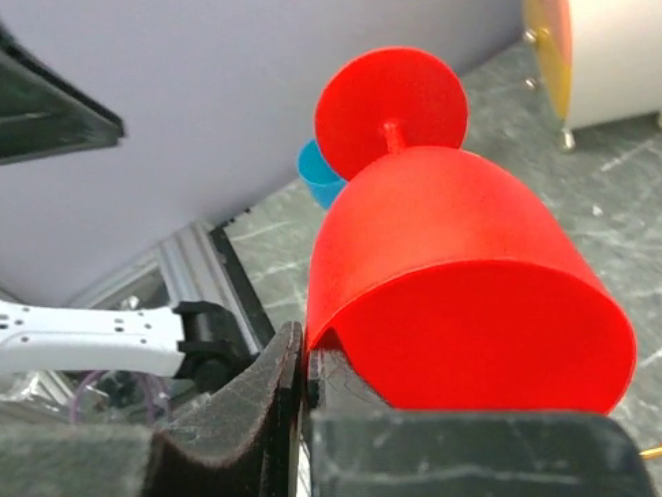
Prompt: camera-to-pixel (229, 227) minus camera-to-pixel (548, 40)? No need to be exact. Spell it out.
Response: two hundred thirteen millimetres

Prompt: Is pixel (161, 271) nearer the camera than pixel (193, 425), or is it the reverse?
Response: pixel (193, 425)

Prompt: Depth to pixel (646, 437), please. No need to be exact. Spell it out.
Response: five hundred twenty-nine millimetres

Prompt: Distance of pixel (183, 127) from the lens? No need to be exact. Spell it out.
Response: seven hundred fifty-six millimetres

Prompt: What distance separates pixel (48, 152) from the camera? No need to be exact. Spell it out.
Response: three hundred eighteen millimetres

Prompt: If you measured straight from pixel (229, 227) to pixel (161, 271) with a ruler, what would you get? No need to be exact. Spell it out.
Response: one hundred thirty millimetres

